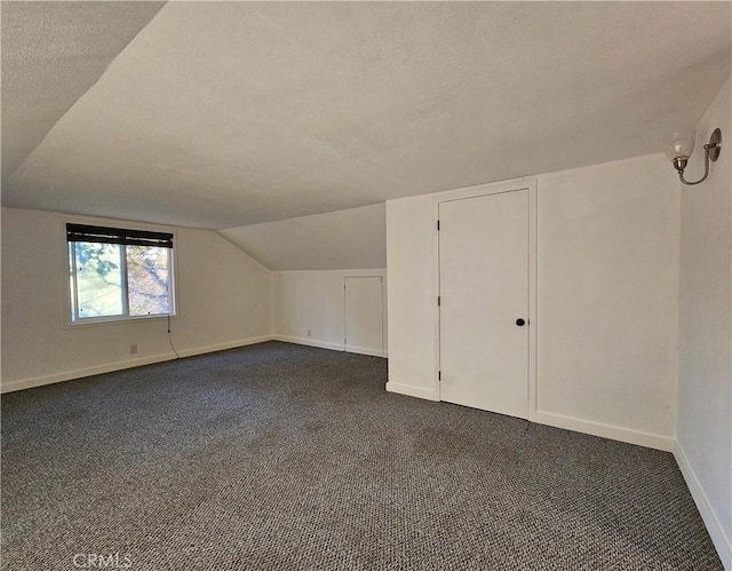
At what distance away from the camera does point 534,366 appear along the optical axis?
2885 millimetres

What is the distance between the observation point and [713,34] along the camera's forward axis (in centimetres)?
119

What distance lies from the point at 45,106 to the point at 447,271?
9.71ft

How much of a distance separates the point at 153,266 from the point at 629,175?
5743 mm

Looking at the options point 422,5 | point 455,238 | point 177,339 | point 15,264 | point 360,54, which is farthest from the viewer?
point 177,339

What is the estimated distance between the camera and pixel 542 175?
2.79m

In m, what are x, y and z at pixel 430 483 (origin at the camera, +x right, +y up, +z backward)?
(0.39, -1.18, -2.03)

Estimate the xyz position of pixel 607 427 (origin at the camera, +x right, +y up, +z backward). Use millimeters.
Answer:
(1831, -1074, -2580)

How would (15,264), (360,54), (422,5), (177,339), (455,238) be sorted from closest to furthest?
(422,5)
(360,54)
(455,238)
(15,264)
(177,339)

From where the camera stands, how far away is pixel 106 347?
4602 mm

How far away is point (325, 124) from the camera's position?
1.88 m

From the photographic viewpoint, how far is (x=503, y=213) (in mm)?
2990

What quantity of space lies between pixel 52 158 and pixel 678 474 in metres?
4.58

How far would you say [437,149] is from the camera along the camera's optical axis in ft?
7.42

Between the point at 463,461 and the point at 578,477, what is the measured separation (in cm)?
67

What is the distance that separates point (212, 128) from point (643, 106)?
7.44 ft

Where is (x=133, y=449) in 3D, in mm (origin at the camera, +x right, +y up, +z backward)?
(-1701, -1195, -2490)

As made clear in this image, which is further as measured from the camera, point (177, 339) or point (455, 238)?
point (177, 339)

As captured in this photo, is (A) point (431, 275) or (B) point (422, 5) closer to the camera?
(B) point (422, 5)

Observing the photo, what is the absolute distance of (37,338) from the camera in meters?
4.03

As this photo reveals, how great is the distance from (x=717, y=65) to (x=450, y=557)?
2335mm

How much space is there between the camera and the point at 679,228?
7.48 ft

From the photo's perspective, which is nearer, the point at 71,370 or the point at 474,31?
the point at 474,31
